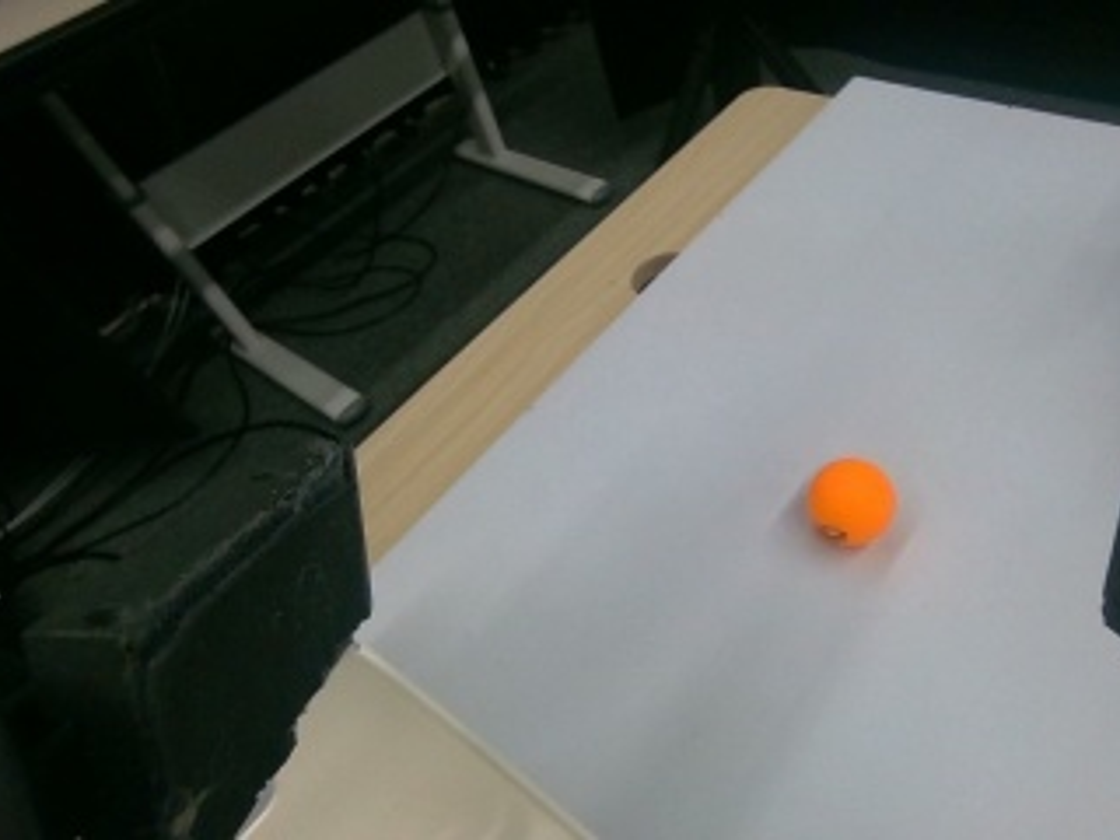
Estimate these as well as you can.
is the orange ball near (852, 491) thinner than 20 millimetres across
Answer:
no
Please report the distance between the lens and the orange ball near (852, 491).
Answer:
342 millimetres
